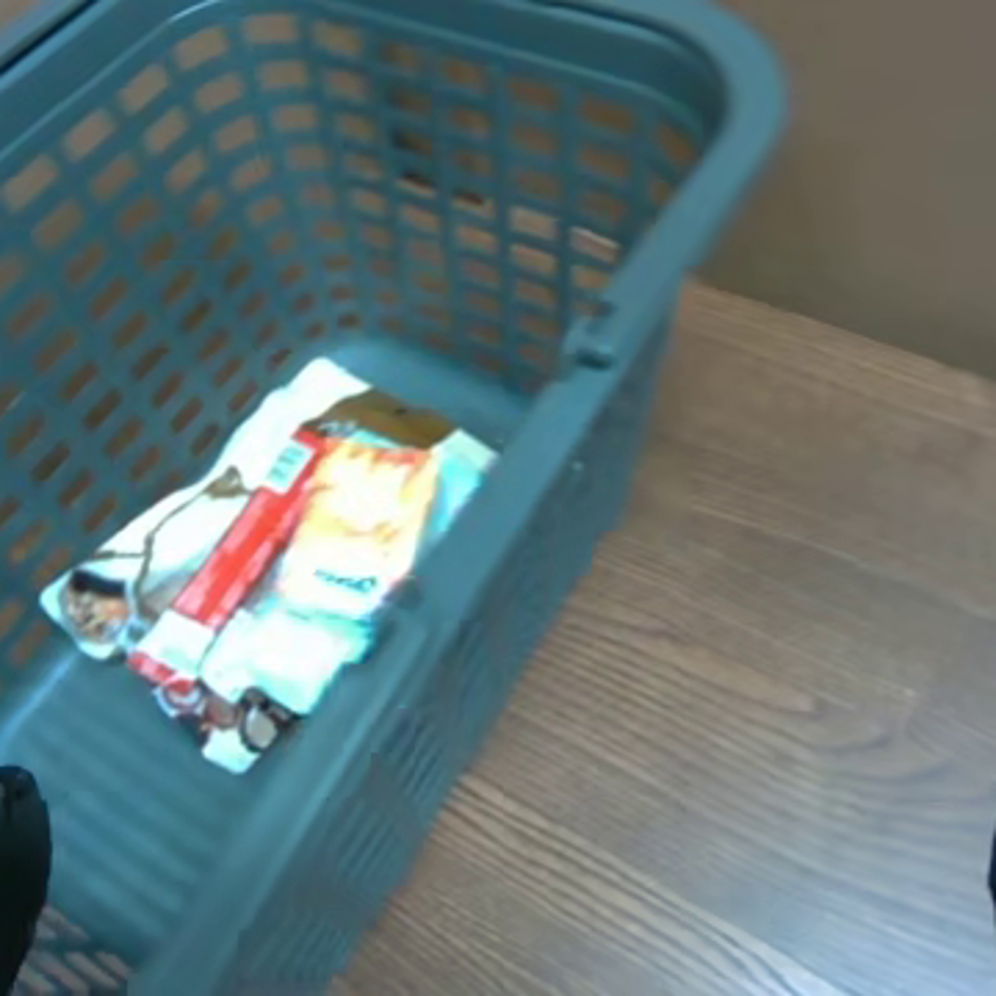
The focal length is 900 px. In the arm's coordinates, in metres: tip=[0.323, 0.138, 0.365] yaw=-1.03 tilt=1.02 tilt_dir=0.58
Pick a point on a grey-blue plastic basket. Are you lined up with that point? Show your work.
Grey-blue plastic basket: pixel (684, 125)
Spot straight below the gripper: below the picture
Gap right in the picture ≈ 0.062 m
Gap up in the picture ≈ 0.284 m
Picture right, in the arm's axes = (cos(yaw), sin(yaw)) = (cos(-1.03), sin(-1.03)) = (0.515, -0.857)
Picture up, in the arm's axes = (-sin(yaw), cos(yaw)) = (0.857, 0.515)
Move = gap right · picture right + gap up · picture up = 0.062 · (0.515, -0.857) + 0.284 · (0.857, 0.515) = (0.275, 0.093) m
Goal = tip + move = (0.323, 0.138) + (0.275, 0.093) = (0.598, 0.231) m
Distance to move = √(0.275² + 0.093²) = 0.290 m
Lined up (within 0.02 m)? 0.290 ≥ 0.02, so no
